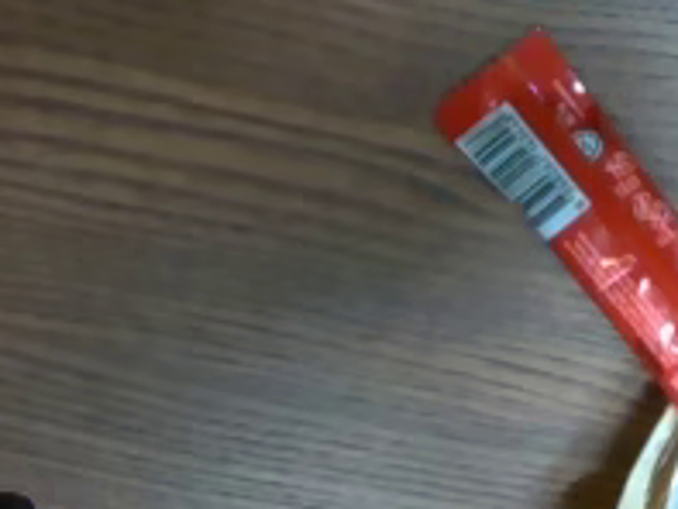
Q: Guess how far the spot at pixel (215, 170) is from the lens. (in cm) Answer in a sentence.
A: Looking through the camera, the spot at pixel (215, 170) is about 28.8 cm away.
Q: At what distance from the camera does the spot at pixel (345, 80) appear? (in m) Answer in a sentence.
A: Along the camera's viewing axis, the spot at pixel (345, 80) is 0.276 m out.
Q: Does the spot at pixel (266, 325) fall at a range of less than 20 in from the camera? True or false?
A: True.
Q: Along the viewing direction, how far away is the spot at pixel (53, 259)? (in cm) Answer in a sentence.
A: Along the camera's viewing axis, the spot at pixel (53, 259) is 30.1 cm out.
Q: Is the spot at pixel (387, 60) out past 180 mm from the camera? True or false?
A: True.
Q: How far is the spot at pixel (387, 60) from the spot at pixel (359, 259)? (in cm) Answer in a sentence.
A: The spot at pixel (387, 60) and the spot at pixel (359, 259) sit about 5.1 cm from each other.
